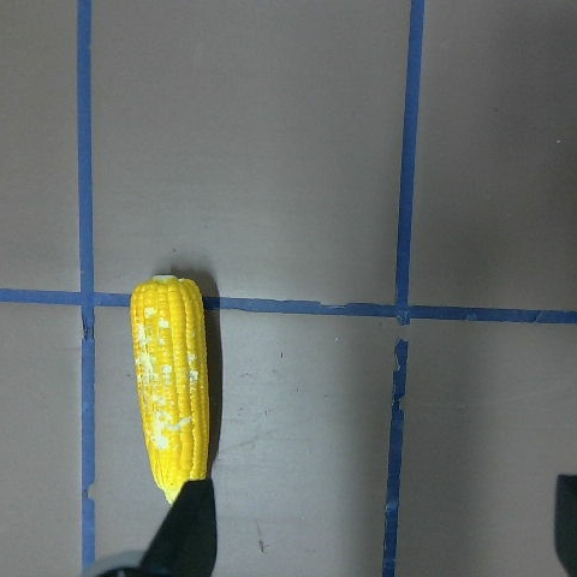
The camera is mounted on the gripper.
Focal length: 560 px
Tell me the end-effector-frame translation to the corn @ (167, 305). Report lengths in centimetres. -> 13.0 cm left, then 2.2 cm up, then 22.3 cm forward
